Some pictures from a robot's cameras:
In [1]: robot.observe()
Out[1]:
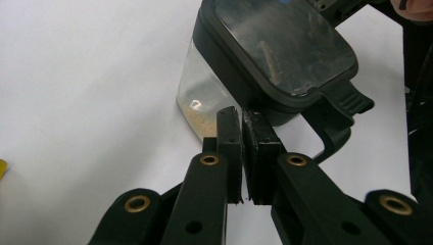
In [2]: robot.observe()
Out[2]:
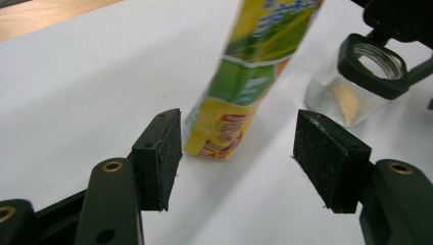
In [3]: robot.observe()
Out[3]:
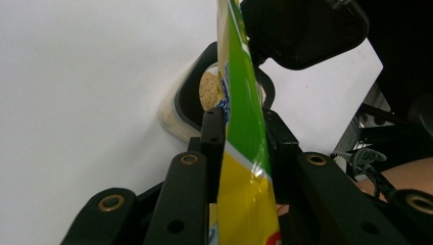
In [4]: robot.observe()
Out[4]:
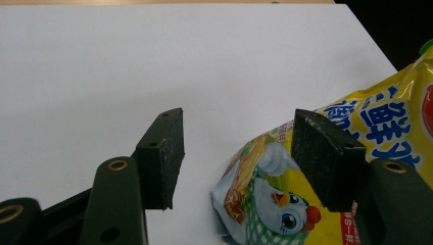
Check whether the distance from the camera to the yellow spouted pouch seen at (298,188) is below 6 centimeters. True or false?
False.
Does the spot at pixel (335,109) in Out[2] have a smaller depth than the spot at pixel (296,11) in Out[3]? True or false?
False.
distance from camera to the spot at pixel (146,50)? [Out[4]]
Approximately 25.2 centimeters.
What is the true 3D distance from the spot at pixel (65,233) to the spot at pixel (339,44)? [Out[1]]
Approximately 17.9 centimeters.
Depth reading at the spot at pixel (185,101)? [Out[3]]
Approximately 16.4 centimeters.
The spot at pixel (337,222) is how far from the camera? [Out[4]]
Approximately 11.7 centimeters.
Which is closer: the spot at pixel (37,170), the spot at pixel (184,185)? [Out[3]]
The spot at pixel (184,185).
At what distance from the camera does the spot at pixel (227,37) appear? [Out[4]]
Approximately 31.9 centimeters.
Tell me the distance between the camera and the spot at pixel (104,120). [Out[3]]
Approximately 20.8 centimeters.
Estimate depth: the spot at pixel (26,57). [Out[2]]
Approximately 23.1 centimeters.
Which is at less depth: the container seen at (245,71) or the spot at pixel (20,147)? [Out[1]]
The container seen at (245,71).
